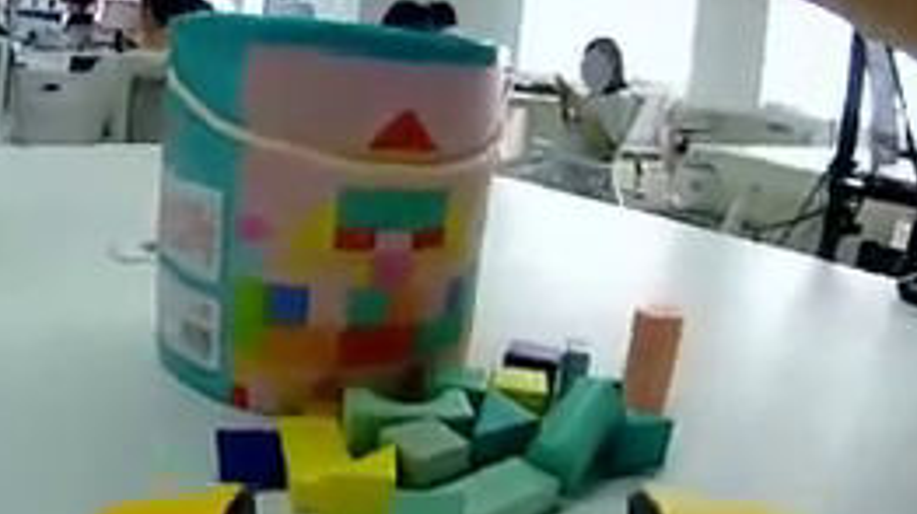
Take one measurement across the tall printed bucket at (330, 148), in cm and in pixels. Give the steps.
Actual span ≈ 17.0 cm
Edge pixels: (164, 204), (481, 232)
Span in pixels = √((481 − 164)² + (232 − 204)²) = 318 px
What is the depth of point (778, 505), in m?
0.309
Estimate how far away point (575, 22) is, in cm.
555.6
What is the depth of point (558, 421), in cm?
33.4
